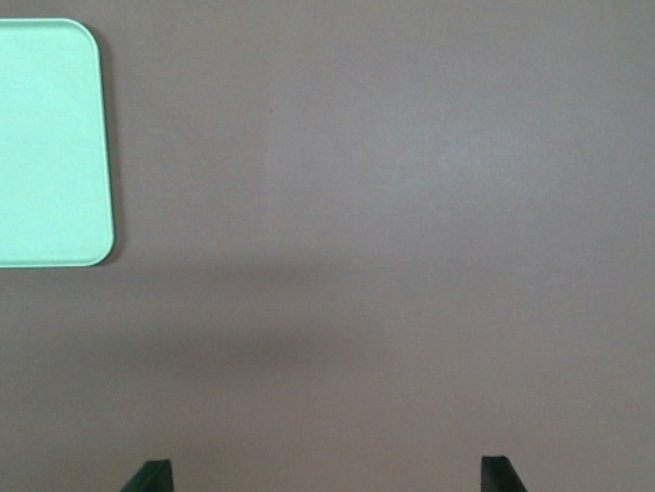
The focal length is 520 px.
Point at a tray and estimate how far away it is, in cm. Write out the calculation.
Pixel: (18, 177)
Edge pixels: (20, 19), (20, 265)
Apparent size = 265 − 19 = 246 px
Real size ≈ 26.8 cm
Depth = focal length × real size / apparent size = 520 × 26.8 / 246 = 56.7 cm
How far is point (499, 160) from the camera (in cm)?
58.7
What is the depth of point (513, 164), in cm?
58.8
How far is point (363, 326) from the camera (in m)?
0.615
